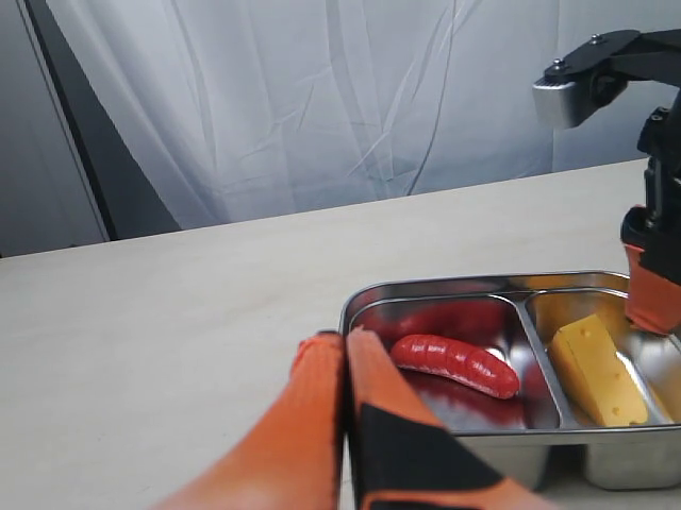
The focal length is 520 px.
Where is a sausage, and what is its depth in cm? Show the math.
Location: (457, 364)
Edge pixels: (394, 342), (519, 382)
Size in the image = sqrt((519 - 394)^2 + (382 - 342)^2) = 131 px
Physical size ≈ 9.5 cm
Distance from the camera = focal length * physical size / size in the image = 520 * 9.5 / 131 = 37.7 cm
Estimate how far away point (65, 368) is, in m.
0.468
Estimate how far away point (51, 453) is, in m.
0.381
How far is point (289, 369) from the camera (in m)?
0.430
